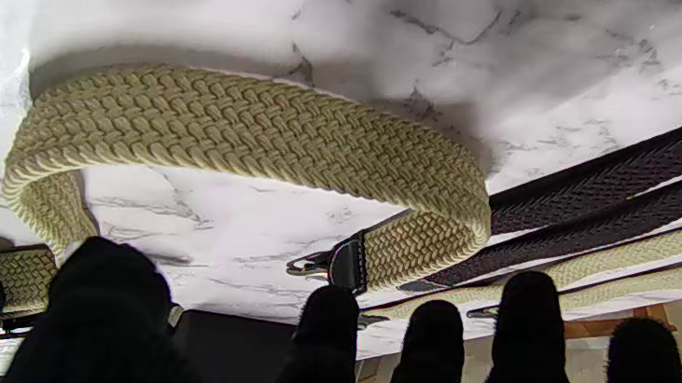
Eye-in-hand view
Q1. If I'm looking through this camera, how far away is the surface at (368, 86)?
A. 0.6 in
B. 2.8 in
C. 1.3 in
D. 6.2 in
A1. D. 6.2 in

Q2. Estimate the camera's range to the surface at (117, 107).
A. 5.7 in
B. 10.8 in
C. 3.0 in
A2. A. 5.7 in

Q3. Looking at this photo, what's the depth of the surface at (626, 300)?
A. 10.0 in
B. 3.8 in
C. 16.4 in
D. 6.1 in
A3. C. 16.4 in

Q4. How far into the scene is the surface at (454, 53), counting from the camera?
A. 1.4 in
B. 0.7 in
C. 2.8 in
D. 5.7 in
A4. D. 5.7 in

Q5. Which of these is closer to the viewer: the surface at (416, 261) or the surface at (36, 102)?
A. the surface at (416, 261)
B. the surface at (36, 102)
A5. B. the surface at (36, 102)

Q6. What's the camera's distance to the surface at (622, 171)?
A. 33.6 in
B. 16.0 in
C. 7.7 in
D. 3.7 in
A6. C. 7.7 in

